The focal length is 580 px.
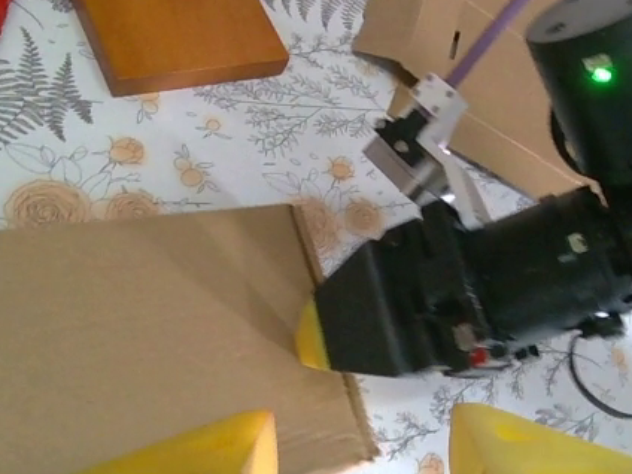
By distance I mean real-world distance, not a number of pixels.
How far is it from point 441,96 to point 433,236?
7.9 centimetres

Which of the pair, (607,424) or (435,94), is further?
(607,424)

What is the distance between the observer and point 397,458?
330 mm

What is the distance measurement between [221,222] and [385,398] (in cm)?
14.2

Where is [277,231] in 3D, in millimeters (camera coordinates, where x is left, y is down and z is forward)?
(20, -3, 312)

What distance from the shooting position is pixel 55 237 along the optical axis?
0.266m

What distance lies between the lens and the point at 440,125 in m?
0.266

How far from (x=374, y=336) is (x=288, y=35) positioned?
0.908 feet

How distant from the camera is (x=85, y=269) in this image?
26.6 centimetres

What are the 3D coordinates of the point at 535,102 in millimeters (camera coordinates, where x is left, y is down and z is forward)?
(-199, -122, 509)

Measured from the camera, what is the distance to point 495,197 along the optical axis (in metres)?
0.454

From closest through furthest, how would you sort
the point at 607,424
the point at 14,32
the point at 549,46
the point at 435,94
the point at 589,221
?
1. the point at 549,46
2. the point at 589,221
3. the point at 435,94
4. the point at 14,32
5. the point at 607,424

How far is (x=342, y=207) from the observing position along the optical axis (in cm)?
38.7

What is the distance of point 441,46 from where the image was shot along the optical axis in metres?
0.483

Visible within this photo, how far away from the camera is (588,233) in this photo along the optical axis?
0.707ft

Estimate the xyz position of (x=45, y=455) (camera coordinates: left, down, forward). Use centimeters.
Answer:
(10.5, 8.5, 23.5)

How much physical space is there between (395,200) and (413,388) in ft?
0.429

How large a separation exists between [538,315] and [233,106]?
24.3 centimetres

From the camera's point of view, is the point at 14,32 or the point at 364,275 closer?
the point at 364,275

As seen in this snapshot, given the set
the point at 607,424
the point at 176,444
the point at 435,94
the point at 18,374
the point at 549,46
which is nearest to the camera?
the point at 176,444

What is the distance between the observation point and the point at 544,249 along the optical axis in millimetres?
222

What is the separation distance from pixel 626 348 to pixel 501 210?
14.8cm

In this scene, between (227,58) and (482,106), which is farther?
(482,106)
